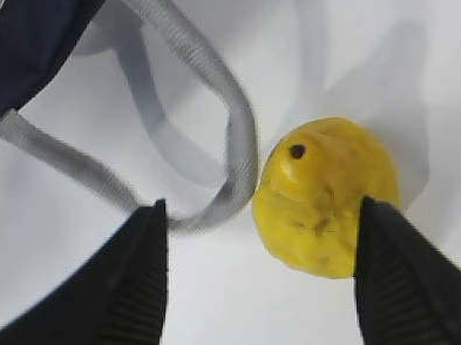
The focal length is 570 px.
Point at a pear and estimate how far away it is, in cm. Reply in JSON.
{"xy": [326, 195], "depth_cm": 24.3}
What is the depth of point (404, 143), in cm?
30.2
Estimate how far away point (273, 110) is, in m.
0.34
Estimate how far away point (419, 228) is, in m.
0.29
